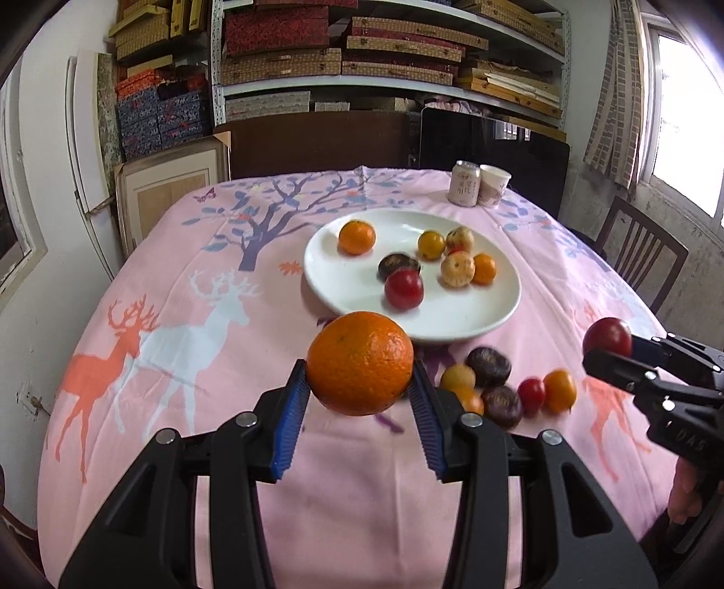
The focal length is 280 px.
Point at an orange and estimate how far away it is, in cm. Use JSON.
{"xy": [360, 359], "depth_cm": 9.8}
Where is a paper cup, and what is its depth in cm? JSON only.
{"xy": [493, 178], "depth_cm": 49.9}
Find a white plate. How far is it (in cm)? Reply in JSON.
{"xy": [348, 285], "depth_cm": 31.2}
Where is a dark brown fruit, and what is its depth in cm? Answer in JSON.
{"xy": [491, 367], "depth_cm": 21.5}
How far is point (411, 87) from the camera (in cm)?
101.1
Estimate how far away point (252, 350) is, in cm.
24.4
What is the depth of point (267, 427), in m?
0.07
